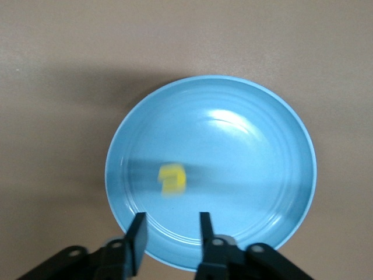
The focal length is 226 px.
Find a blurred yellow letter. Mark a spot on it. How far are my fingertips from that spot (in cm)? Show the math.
Where the fingertips would meet: pixel (173, 222), depth ≈ 16.4 cm
Blurred yellow letter: pixel (173, 179), depth ≈ 22.2 cm
Ahead = object depth - fingertip depth = 22.2 - 16.4 = 5.8 cm
Right of the fingertips ≈ -0.3 cm
Down from the fingertips ≈ -2.2 cm
Total distance = sqrt(ahead^2 + right^2 + down^2) = sqrt(5.8^2 + (-0.3)^2 + (-2.2)^2) = 6.2 cm
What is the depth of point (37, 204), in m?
0.24
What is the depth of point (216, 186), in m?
0.23
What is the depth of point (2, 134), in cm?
22.4
